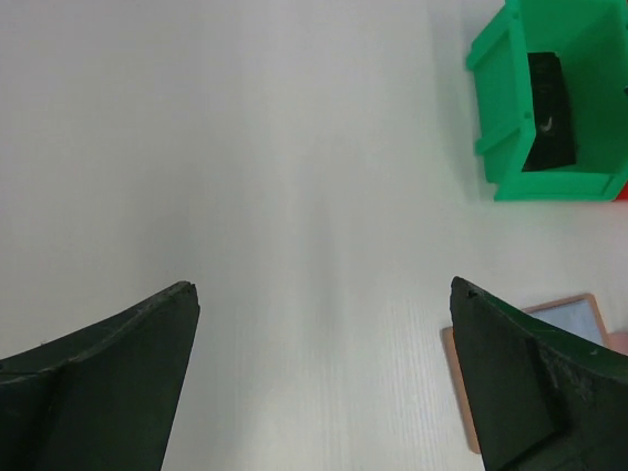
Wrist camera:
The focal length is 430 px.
<question>depth of the point at [249, 8]
In m, please.</question>
<answer>About 0.399 m.</answer>
<question>How far does the camera sit from the point at [14, 407]? In m, please.</question>
<answer>About 0.063 m.</answer>
<question>From the camera's point of view, is the point at [271, 188] or the point at [466, 39] farther away?</question>
<answer>The point at [466, 39].</answer>
